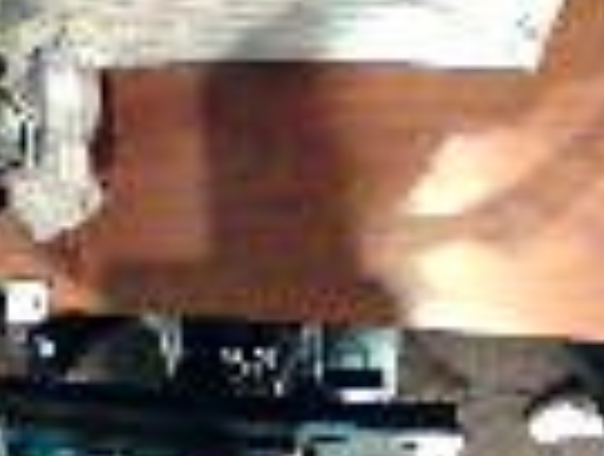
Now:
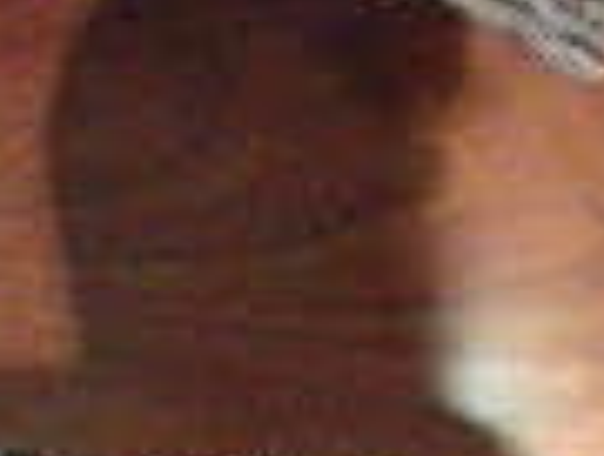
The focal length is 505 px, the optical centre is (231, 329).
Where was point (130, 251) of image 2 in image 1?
[233, 211]
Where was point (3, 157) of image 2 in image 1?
[176, 170]
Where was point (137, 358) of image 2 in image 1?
[233, 258]
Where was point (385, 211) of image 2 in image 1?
[334, 196]
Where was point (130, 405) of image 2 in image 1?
[228, 281]
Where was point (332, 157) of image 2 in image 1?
[314, 176]
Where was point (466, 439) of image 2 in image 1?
[373, 289]
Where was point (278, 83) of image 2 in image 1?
[294, 149]
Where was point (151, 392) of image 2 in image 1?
[238, 274]
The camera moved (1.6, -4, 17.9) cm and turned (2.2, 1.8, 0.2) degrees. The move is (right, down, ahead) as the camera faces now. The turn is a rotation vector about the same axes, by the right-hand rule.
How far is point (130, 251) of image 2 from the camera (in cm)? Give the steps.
Same point in image 1: (233, 211)
Lens distortion: small
With the camera's turn undone = (233, 211) rotated by (-2.2, -1.8, -0.2) degrees = (217, 231)
Disparity in x = 217 − 130 = 87 px
Pixels from centre = 217 − 231 = -14 px
Depth = (focal length × move right − pixels from centre × move ahead) / disparity = (505 × 1.6 − (-14) × 17.9) / 87 = (808 − (-250.6)) / 87 = 1058.6 / 87 = 12.2 cm
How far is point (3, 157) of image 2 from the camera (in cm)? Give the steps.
Same point in image 1: (176, 170)
Lens distortion: too large to triangulate
Depth by eye ≈ 12.1 cm
